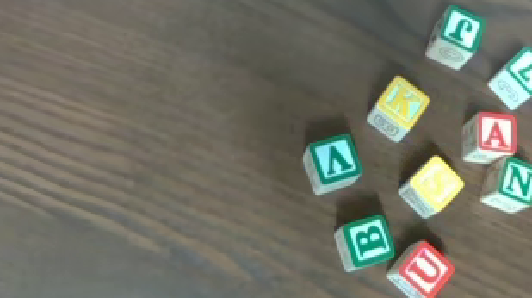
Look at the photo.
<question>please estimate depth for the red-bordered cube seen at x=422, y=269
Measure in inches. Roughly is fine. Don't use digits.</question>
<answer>Fifteen inches</answer>
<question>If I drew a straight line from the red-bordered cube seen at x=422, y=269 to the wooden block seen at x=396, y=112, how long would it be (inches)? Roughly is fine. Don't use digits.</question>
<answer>Four inches</answer>
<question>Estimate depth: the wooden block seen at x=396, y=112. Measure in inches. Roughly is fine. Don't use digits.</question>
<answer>Sixteen inches</answer>
